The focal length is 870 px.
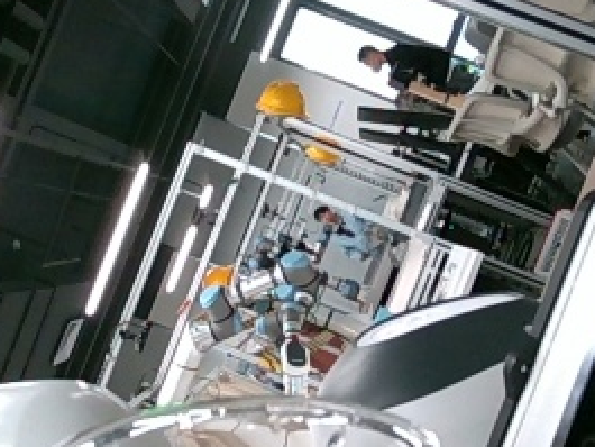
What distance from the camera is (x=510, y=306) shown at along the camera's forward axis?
0.260 meters

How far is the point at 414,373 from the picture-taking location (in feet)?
0.852

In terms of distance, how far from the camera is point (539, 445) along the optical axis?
0.573 ft

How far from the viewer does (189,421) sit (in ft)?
0.469

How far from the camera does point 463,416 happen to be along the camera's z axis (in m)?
0.241

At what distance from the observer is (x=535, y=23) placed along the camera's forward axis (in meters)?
1.315

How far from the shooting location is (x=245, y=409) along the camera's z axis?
0.480 feet
